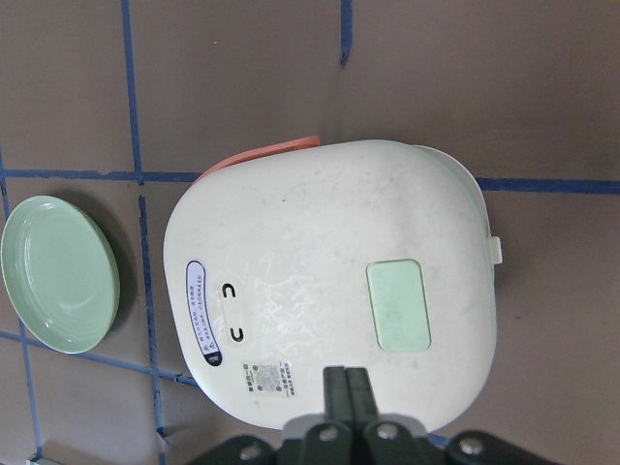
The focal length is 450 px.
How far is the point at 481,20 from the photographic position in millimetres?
344

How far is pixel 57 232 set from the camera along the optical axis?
0.56m

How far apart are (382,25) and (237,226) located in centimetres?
23.5

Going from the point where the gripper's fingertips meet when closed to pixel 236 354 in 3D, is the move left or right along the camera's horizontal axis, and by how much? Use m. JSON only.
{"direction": "left", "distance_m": 0.054}

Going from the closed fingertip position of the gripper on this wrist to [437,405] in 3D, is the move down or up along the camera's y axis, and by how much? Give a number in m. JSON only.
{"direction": "down", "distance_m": 0.027}

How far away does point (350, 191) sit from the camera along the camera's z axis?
0.22m

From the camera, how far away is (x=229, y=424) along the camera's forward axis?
1.701 feet

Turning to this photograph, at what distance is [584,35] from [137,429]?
63.4 centimetres

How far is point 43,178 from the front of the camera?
0.57 metres

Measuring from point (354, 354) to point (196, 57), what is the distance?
35.0 centimetres

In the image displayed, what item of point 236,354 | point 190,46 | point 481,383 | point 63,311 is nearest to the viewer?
point 481,383

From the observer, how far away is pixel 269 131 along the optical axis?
43.0 centimetres

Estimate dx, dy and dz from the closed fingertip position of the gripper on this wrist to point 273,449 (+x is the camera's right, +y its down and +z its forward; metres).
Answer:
(-0.021, -0.006, -0.053)

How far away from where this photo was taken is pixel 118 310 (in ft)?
1.82

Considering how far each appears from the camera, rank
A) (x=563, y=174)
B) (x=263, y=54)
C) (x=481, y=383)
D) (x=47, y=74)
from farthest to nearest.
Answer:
(x=47, y=74) > (x=263, y=54) > (x=563, y=174) > (x=481, y=383)

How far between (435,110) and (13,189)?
0.55 m

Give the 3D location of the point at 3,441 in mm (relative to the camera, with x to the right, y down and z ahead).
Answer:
(-493, 333, 712)

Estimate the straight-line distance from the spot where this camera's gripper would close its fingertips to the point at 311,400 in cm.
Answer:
9.1

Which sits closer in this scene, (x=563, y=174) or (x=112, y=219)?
(x=563, y=174)

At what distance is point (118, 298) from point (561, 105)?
1.602ft

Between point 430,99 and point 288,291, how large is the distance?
0.22 m

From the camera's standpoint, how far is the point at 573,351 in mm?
359

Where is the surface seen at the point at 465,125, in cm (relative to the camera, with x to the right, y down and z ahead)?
(12.3, -8.6, 36.1)

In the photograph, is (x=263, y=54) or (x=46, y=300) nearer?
(x=263, y=54)

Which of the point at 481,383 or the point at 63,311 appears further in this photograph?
the point at 63,311

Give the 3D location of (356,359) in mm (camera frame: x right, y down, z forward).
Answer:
(23, 64, 227)

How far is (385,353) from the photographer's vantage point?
0.22m
